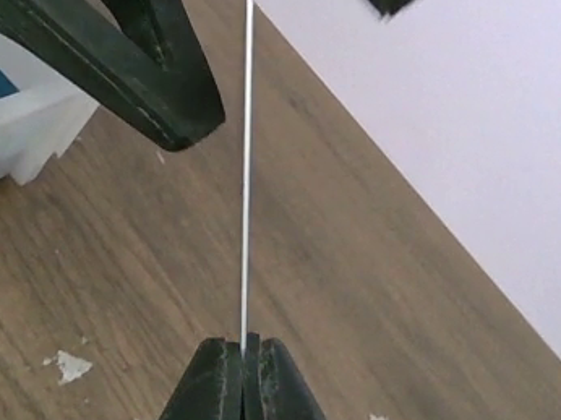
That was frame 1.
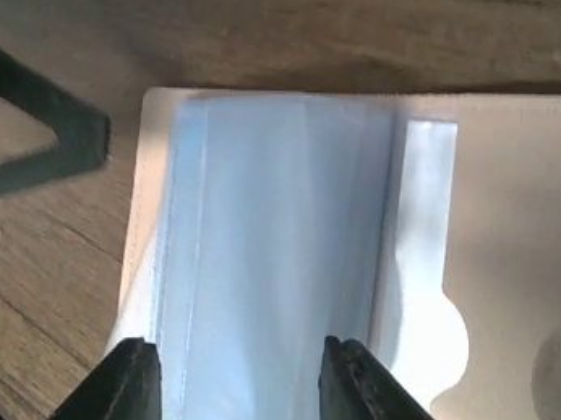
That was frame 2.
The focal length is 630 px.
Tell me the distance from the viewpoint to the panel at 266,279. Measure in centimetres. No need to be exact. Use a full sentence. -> The range from the camera to the panel at 266,279 is 15 centimeters.
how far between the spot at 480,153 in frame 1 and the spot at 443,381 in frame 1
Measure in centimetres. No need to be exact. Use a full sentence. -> The estimated distance from the spot at 443,381 in frame 1 to the spot at 480,153 in frame 1 is 24 centimeters.
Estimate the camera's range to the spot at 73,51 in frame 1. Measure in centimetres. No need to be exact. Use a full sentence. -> As far as I can tell, the spot at 73,51 in frame 1 is 10 centimeters from the camera.
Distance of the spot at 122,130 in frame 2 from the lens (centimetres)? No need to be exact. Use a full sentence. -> The image puts the spot at 122,130 in frame 2 at a depth of 21 centimeters.
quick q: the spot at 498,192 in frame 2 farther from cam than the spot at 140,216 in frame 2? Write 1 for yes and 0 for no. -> 0
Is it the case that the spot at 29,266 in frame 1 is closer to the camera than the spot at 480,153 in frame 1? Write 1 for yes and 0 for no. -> 1
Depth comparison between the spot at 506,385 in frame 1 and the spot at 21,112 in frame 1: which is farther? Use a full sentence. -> When the spot at 506,385 in frame 1 and the spot at 21,112 in frame 1 are compared by camera distance, the farther is the spot at 506,385 in frame 1.
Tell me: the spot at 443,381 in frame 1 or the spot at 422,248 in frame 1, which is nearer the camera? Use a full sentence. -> Between the spot at 443,381 in frame 1 and the spot at 422,248 in frame 1, the lens is nearest to the spot at 443,381 in frame 1.
